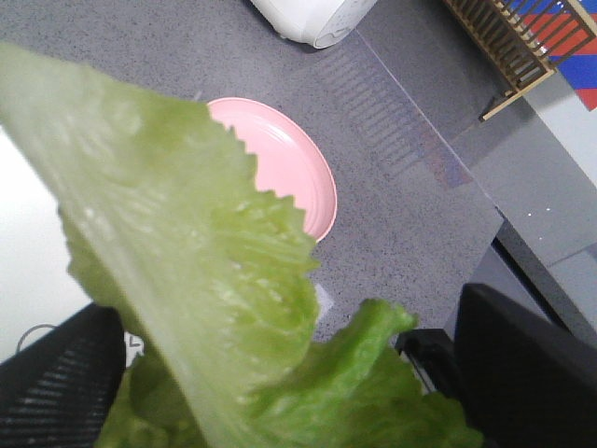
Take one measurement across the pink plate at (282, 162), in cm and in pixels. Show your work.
Actual size ≈ 19.3 cm
Edges: (219, 99), (335, 215)
Size in the image = √((335 - 219)² + (215 - 99)²) = 164 px
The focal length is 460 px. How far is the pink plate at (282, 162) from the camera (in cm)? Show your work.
Distance from the camera = focal length · actual size / size in the image = 460 · 19.3 / 164 = 54.1 cm
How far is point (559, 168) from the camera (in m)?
1.178
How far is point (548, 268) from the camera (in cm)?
87.4
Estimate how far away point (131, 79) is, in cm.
51.1
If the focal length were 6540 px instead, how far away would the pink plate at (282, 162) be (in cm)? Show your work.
Distance from the camera = focal length · actual size / size in the image = 6540 · 19.3 / 164 = 769.6 cm
